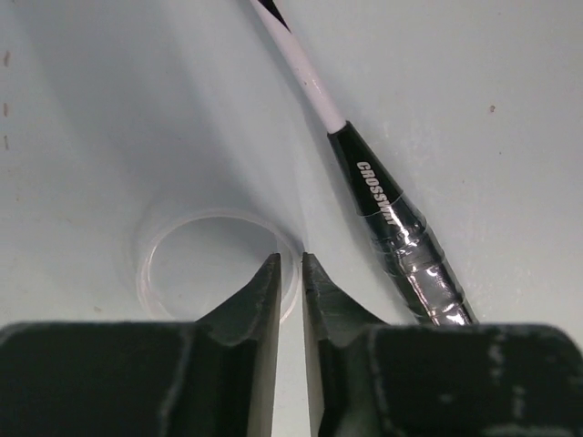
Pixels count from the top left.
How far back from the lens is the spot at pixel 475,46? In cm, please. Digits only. 12.6
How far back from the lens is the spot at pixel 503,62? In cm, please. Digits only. 13.0
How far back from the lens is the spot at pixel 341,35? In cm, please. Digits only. 11.8
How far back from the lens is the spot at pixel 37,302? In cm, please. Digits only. 14.2
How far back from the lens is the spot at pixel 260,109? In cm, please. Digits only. 12.4
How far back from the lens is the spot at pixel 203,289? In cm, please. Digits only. 15.2
